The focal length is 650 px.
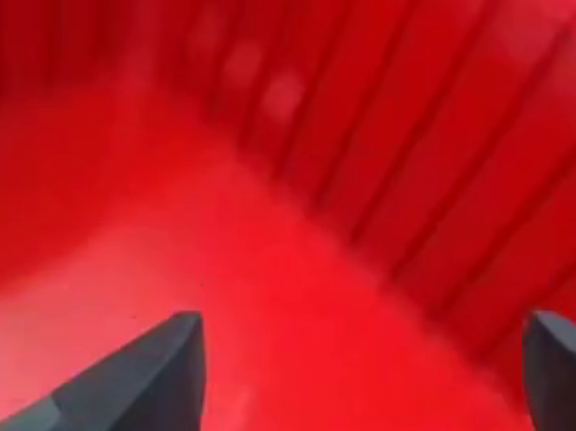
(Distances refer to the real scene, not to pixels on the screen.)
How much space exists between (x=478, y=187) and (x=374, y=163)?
0.055 meters

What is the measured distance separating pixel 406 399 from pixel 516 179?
11.4 centimetres

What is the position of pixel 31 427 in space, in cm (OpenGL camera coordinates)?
(-2.6, -2.2, -6.5)

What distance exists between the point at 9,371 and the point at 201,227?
11.5cm

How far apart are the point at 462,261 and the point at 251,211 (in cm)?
11.4

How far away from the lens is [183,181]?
351 mm

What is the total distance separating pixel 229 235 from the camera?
1.099ft

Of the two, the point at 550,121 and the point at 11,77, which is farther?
the point at 11,77

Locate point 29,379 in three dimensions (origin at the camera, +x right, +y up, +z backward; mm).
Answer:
(-104, -67, -261)

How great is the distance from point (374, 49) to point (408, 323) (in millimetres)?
136

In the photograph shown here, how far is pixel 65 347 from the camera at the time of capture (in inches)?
10.78

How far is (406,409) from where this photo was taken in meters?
0.296

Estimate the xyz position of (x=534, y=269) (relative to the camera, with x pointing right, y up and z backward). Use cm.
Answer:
(10.6, -2.3, -27.5)

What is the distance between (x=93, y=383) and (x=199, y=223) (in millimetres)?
261

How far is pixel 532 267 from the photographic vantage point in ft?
0.903

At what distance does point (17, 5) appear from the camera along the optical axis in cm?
32.6

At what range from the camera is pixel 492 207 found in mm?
278

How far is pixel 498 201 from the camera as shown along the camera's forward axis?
27.5cm

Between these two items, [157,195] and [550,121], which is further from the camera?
[157,195]

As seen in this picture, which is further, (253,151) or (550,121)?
(253,151)

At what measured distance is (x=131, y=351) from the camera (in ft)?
0.282
